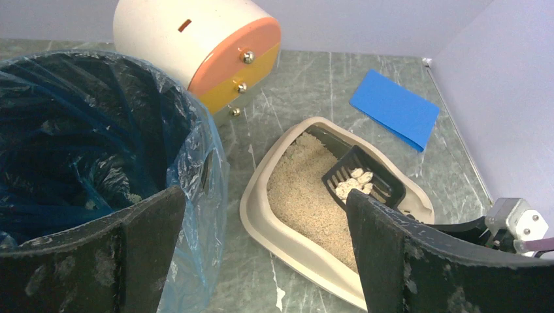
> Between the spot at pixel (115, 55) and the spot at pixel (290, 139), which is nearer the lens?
The spot at pixel (115, 55)
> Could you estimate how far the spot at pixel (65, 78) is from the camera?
0.306 meters
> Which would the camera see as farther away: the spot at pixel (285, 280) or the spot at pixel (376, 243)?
The spot at pixel (285, 280)
